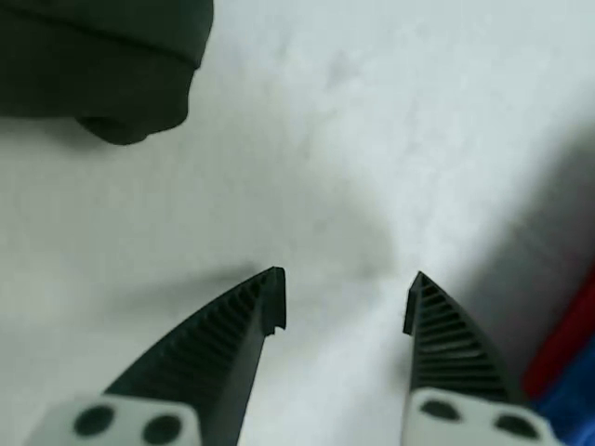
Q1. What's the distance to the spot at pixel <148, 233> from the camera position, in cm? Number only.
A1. 12

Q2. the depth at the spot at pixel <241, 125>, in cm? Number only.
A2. 12

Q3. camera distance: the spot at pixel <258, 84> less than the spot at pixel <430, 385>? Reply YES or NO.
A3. NO

